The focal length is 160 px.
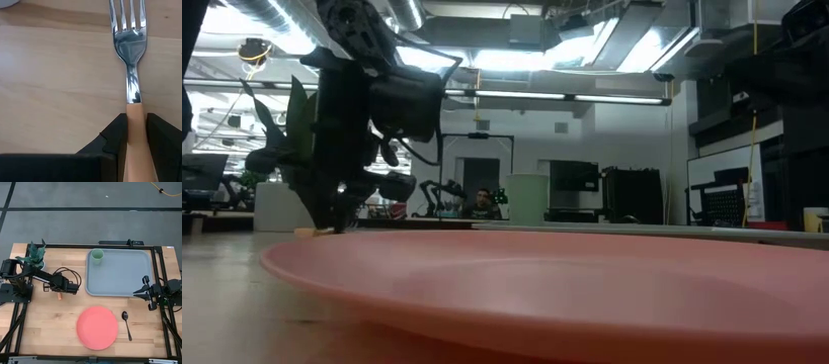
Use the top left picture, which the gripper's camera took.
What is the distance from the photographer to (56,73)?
132 mm

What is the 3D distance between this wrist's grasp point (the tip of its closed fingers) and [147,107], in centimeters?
1.5

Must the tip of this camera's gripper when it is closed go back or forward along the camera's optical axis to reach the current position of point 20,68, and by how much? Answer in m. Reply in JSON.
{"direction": "forward", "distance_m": 0.034}

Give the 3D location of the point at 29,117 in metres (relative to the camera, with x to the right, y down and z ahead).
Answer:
(-0.048, 0.020, 0.138)

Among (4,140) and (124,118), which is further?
(4,140)

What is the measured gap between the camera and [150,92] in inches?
4.36

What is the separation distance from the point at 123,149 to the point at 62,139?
0.060 m

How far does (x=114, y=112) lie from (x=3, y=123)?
91 millimetres

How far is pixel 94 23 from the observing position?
0.405ft

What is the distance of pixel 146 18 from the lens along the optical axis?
0.112 metres

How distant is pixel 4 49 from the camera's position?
14.5cm

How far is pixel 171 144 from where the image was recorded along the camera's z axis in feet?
0.201

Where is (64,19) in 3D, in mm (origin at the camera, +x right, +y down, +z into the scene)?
(-19, -55, 130)

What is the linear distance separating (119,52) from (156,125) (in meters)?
0.056

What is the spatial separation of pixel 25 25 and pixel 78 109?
0.260ft

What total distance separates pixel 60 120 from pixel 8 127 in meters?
0.045

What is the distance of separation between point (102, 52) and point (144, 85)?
0.129 feet

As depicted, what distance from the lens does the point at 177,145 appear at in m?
0.059

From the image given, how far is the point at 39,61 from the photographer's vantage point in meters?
0.136

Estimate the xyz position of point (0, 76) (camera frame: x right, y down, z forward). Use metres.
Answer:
(-0.072, -0.012, 0.146)

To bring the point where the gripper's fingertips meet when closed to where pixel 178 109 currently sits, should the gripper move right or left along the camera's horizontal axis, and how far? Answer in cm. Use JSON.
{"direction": "right", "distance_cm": 3.1}

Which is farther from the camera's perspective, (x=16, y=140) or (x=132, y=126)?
(x=16, y=140)

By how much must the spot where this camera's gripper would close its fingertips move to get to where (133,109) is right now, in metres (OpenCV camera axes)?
(-0.001, -0.008, -0.002)

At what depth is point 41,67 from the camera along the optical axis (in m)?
0.135
